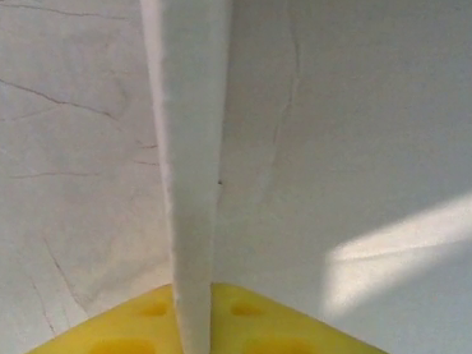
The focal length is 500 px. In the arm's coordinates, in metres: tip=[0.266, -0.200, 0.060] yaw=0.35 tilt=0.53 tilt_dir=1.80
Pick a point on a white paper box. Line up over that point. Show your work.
White paper box: pixel (399, 26)
Where the gripper would land: (187, 267)
Gap right in the picture ≈ 0.057 m
Gap up in the picture ≈ 0.064 m
Picture right, in the arm's axes = (cos(yaw), sin(yaw)) = (cos(0.35), sin(0.35)) = (0.939, 0.343)
Picture up, in the arm's axes = (-sin(yaw), cos(yaw)) = (-0.343, 0.939)
Move = gap right * picture right + gap up * picture up = 0.057 * (0.939, 0.343) + 0.064 * (-0.343, 0.939) = (0.032, 0.080) m
Target = tip + move = (0.266, -0.200) + (0.032, 0.080) = (0.298, -0.120) m
Length of the move = sqrt(0.032^2 + 0.080^2) = 0.086 m
Lined up before the move (within 0.02 m)? 0.086 >= 0.02, so no
